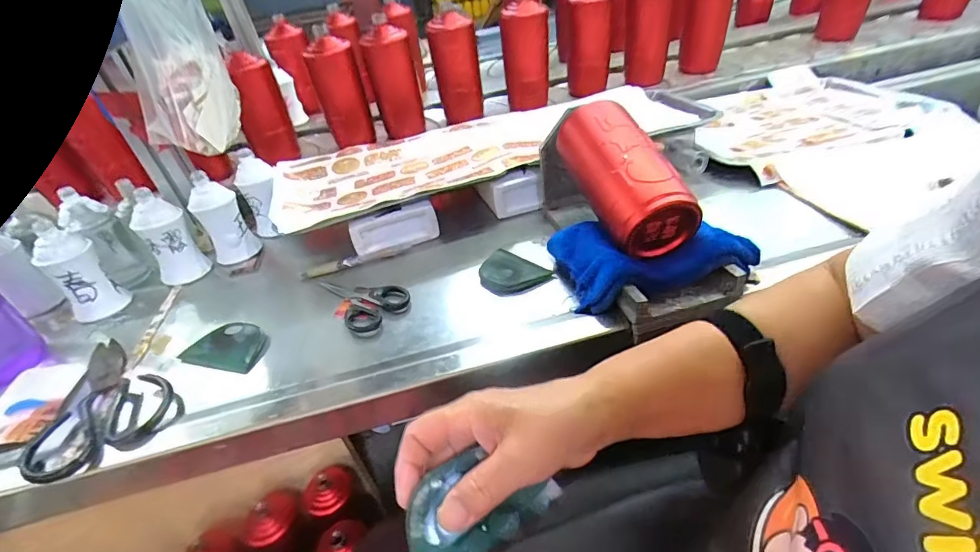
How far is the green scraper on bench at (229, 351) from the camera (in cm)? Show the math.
Endpoints: (178, 359), (270, 338)
True span ≈ 9.8 cm
Apparent span = sqrt((270 - 178)^2 + (359 - 338)^2) = 94 px
Focal length ≈ 450 px
Distance from the camera = focal length * true span / apparent span = 450 * 9.8 / 94 = 46.9 cm
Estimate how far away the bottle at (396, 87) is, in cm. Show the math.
Endpoints: (379, 22), (410, 136)
True span ≈ 21.0 cm
Apparent span = sqrt((410 - 379)^2 + (136 - 22)^2) = 118 px
Distance from the camera = focal length * true span / apparent span = 450 * 21.0 / 118 = 80.1 cm
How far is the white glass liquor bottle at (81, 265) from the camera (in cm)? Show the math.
Endpoints: (36, 219), (111, 316)
True span ≈ 14.4 cm
Apparent span = sqrt((111 - 36)^2 + (316 - 219)^2) = 123 px
Distance from the camera = focal length * true span / apparent span = 450 * 14.4 / 123 = 52.7 cm
